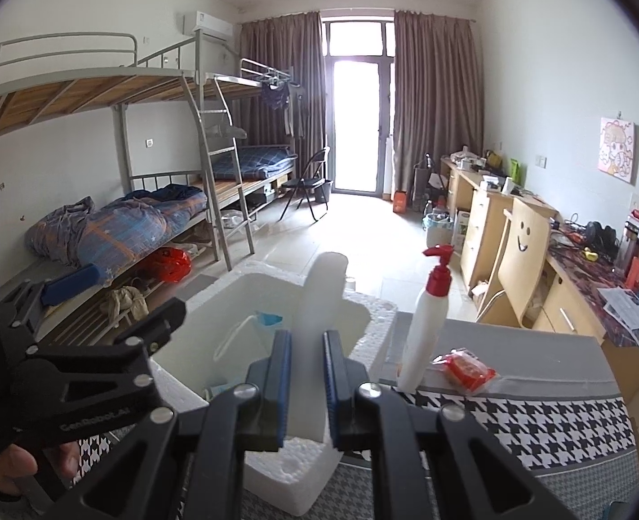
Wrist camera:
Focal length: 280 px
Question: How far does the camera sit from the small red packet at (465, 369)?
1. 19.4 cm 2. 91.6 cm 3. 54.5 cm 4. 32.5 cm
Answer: 4

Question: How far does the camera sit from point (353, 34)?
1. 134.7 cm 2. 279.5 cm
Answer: 2

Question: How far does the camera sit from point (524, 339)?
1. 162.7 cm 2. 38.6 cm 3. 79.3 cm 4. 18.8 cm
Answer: 2

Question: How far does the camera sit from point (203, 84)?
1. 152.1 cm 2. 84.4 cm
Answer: 1

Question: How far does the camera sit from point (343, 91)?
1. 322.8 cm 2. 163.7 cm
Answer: 1

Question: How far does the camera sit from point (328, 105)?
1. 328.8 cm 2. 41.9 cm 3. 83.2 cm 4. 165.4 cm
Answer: 1

